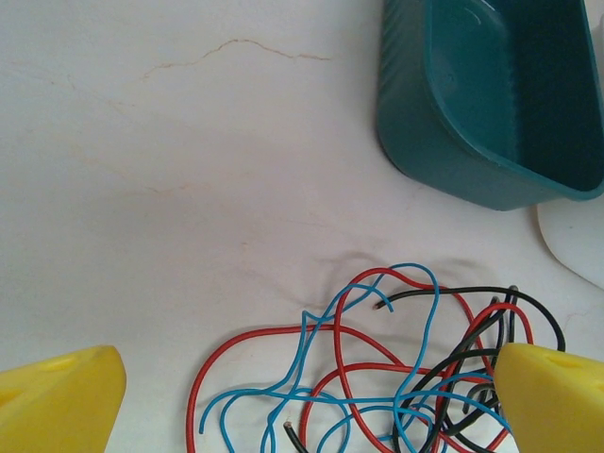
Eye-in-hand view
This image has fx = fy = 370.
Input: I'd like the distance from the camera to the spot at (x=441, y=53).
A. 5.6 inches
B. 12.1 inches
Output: B. 12.1 inches
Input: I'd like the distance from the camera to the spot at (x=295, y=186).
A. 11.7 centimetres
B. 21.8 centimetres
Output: B. 21.8 centimetres
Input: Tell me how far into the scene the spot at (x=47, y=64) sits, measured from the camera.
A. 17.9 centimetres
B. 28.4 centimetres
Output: A. 17.9 centimetres
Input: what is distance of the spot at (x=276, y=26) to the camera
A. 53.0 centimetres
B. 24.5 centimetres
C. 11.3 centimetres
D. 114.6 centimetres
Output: B. 24.5 centimetres
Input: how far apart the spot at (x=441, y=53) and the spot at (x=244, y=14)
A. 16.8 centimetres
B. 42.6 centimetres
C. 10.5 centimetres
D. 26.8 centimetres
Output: A. 16.8 centimetres
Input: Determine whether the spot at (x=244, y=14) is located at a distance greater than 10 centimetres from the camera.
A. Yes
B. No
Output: A. Yes
